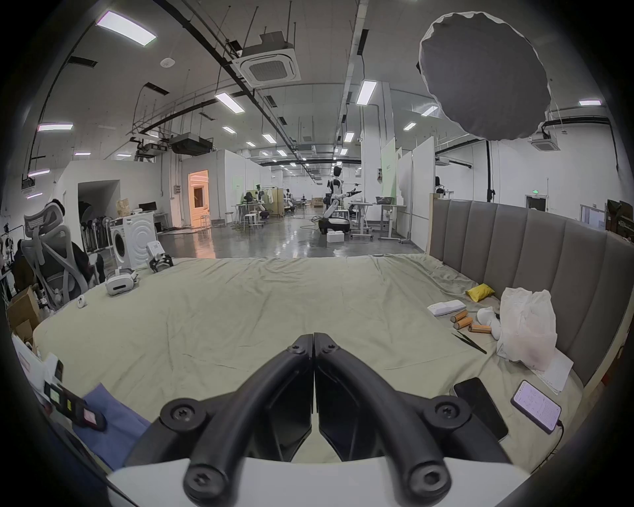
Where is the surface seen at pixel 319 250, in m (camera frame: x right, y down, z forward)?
(0.041, -0.067, 3.118)

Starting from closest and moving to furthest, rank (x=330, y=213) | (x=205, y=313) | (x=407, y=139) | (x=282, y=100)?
(x=205, y=313), (x=330, y=213), (x=282, y=100), (x=407, y=139)

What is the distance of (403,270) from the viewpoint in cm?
82.6

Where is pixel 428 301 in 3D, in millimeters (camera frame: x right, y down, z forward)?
(375, 160, 551)

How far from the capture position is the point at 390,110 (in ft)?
15.356

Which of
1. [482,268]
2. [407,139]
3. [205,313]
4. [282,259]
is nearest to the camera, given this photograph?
[205,313]

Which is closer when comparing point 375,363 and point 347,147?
point 375,363

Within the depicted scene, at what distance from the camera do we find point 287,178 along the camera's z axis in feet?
22.576

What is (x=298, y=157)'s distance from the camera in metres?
6.782

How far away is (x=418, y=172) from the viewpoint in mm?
2633

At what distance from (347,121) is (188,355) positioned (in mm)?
7514

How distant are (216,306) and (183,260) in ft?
2.411

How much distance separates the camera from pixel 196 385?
10.27 inches

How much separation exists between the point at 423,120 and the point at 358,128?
2.835 meters

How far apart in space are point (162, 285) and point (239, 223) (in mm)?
5808

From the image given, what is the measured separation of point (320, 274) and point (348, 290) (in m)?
0.180

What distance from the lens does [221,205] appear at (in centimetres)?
626.9

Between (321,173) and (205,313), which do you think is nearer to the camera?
(205,313)

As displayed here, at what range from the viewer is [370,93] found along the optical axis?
3093mm

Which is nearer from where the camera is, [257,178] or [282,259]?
[282,259]

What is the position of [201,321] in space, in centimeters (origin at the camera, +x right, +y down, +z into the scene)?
(-34.0, 19.9, 46.3)

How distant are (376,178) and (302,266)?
541.9cm

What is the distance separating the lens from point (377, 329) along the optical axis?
451 mm
